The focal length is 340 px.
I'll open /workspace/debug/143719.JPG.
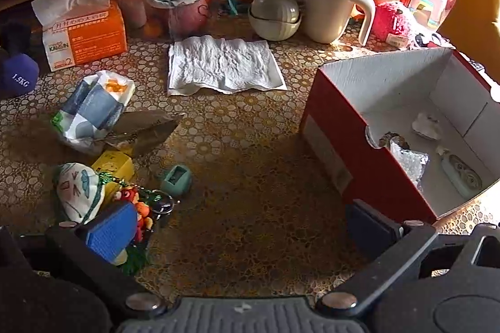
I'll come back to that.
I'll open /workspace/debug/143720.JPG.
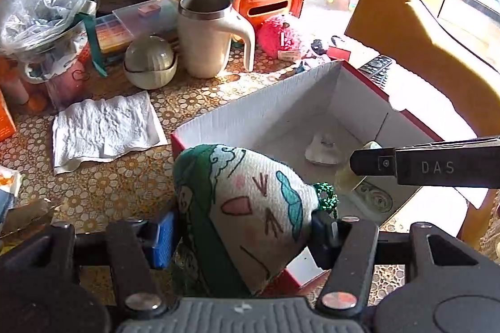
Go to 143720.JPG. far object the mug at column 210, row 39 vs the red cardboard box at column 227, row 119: mug
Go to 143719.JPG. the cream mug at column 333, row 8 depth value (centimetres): 53.7
